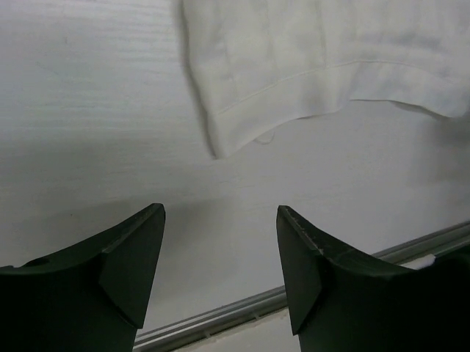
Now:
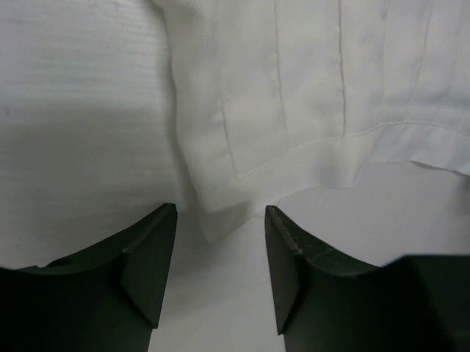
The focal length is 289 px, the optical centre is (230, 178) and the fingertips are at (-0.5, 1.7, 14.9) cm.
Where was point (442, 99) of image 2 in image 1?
[411, 40]
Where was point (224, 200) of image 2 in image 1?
[230, 119]
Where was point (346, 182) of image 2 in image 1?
[330, 108]
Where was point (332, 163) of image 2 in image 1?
[316, 93]
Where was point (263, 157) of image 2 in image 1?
[258, 84]
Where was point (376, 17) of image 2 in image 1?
out of view
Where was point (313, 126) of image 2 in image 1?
[299, 58]
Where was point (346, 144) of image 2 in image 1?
[328, 74]
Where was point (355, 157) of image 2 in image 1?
[336, 85]
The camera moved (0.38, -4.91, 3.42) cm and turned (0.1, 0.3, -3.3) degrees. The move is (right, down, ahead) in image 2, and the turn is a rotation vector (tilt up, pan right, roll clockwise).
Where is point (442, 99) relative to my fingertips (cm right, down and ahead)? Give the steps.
Same point in image 1: (411, 40)
Lens distortion: small
Corrected for the turn = (411, 40) rotated by (-0.1, -0.3, 3.3) degrees = (416, 52)
Disparity in y = 52 - 99 = -47 px
Pixels from centre = 52 - 178 = -126 px
Depth = (focal length * move down - pixels from centre * move ahead) / disparity = (289 * (-4.91) - (-126) * 3.42) / (-47) = (-1418.99 - (-430.92)) / (-47) = -988.07 / (-47) = 21.0 cm
Right of the camera ~ 15.6 cm
Down from the camera ~ -5.8 cm
From the fingertips = (right, down, depth) - fingertips = (15.6, -5.8, 21.0) - (-0.5, 1.7, 14.9) = (16.1, -7.5, 6.1) cm
Between the fingers? no
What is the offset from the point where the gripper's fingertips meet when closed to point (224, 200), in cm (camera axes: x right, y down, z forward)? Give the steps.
Same point in image 1: (230, 119)
Lens distortion: small
Corrected for the turn = (230, 119) rotated by (-0.1, -0.3, 3.3) degrees = (232, 120)
Disparity in y = 120 - 200 = -80 px
Pixels from centre = 120 - 178 = -58 px
Depth = (focal length * move down - pixels from centre * move ahead) / disparity = (289 * (-4.91) - (-58) * 3.42) / (-80) = (-1418.99 - (-198.36)) / (-80) = -1220.63 / (-80) = 15.3 cm
Right of the camera = (x - centre x) * depth / focal length = (224 - 230) * 15.3 / 289 = -0.3 cm
Down from the camera = (y - centre y) * depth / focal length = (200 - 178) * 15.3 / 289 = 1.2 cm
From the fingertips = (right, down, depth) - fingertips = (-0.3, 1.2, 15.3) - (-0.5, 1.7, 14.9) = (0.2, -0.5, 0.4) cm
Between the fingers? maybe
